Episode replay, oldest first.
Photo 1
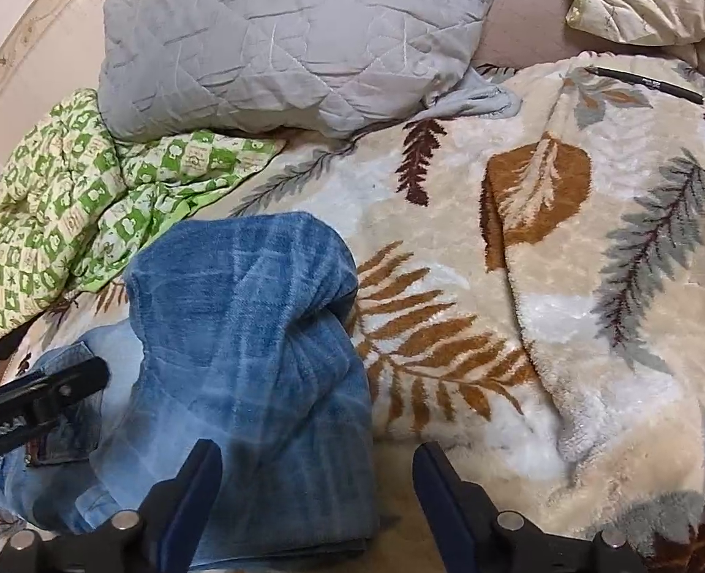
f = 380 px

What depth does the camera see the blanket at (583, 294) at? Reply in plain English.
That's 19.6 centimetres.
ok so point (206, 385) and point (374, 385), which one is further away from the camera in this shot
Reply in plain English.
The more distant is point (374, 385).
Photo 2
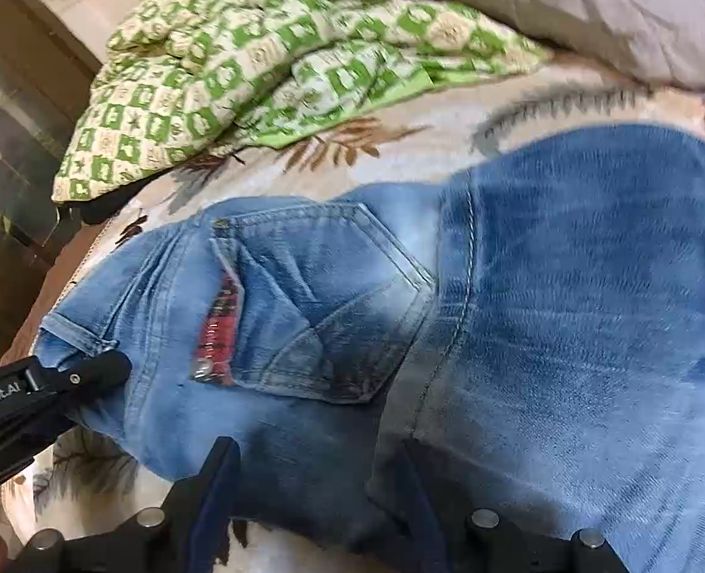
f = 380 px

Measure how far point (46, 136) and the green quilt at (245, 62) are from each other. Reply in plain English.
approx 79.4 centimetres
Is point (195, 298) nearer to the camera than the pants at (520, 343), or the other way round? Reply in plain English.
I'd say the pants at (520, 343).
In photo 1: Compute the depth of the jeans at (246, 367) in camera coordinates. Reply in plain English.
It's roughly 13.6 centimetres from the lens.
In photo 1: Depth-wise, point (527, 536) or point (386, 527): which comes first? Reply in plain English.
Point (527, 536), I think.
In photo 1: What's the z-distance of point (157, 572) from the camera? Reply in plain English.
Its depth is about 5.2 centimetres.
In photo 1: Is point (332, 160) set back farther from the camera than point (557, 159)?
Yes
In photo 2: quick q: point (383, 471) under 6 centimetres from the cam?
No
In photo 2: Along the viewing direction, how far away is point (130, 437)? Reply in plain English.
Depth: 14.9 centimetres.
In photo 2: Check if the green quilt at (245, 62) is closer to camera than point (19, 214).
Yes
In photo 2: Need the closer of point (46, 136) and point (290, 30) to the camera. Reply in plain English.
That would be point (290, 30).
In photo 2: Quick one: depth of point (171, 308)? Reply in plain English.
Roughly 18.0 centimetres.
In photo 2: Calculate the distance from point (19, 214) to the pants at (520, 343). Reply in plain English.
Looks like 105.9 centimetres.
